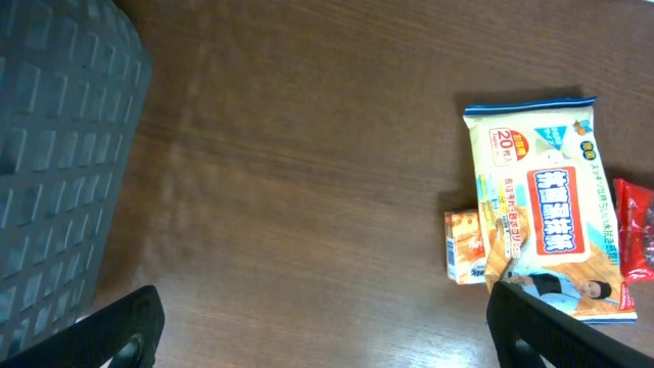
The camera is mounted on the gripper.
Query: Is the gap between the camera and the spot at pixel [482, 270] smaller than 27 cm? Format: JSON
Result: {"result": false}
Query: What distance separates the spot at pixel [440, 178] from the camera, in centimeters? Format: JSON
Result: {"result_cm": 36}
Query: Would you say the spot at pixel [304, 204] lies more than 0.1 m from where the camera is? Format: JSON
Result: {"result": true}
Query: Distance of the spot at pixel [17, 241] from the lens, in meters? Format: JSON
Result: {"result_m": 0.21}
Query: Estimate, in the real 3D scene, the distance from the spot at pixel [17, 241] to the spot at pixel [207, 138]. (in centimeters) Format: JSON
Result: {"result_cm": 18}
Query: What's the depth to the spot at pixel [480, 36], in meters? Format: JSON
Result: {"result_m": 0.35}
